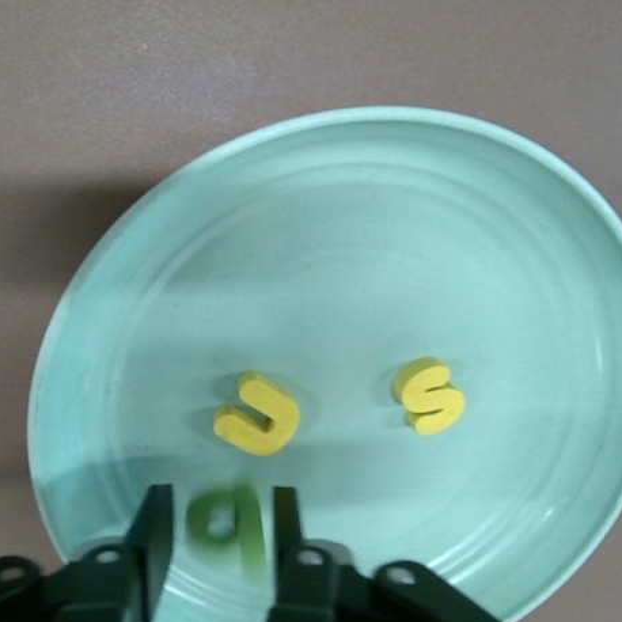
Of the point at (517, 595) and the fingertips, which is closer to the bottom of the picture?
The point at (517, 595) is nearer the bottom of the picture than the fingertips.
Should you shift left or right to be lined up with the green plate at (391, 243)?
It's right for the green plate at (391, 243).
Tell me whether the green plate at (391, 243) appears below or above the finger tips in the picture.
The green plate at (391, 243) appears above the finger tips in the picture.
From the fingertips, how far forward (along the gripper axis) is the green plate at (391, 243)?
Looks like 1.2 centimeters.
